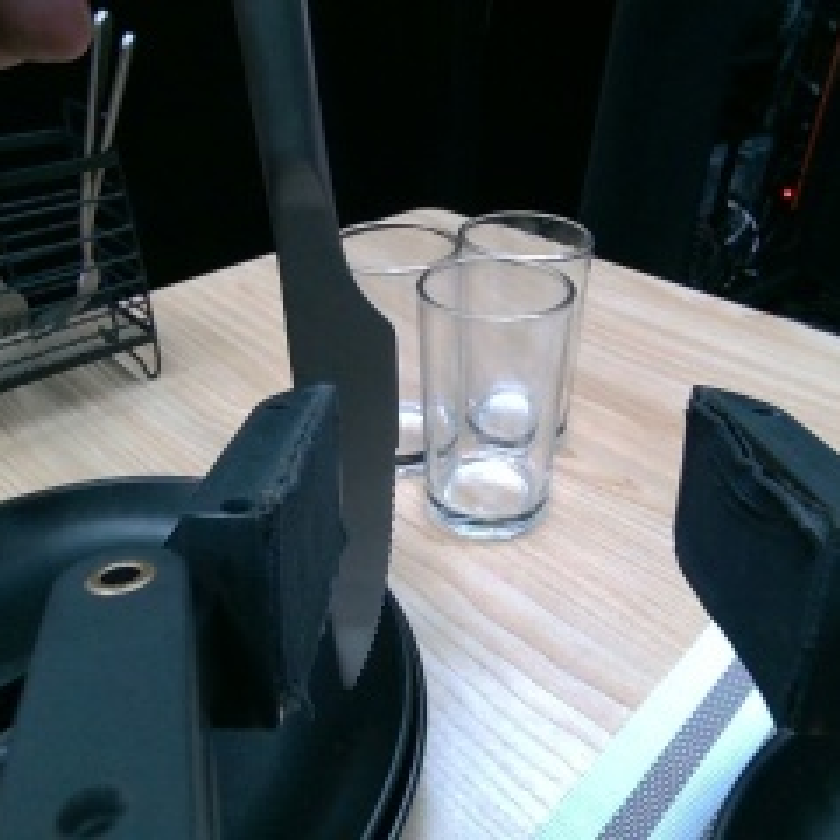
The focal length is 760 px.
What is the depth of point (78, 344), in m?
0.46
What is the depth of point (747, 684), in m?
0.28
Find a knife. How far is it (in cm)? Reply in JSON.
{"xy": [323, 330], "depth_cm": 15.0}
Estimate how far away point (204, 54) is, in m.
1.21
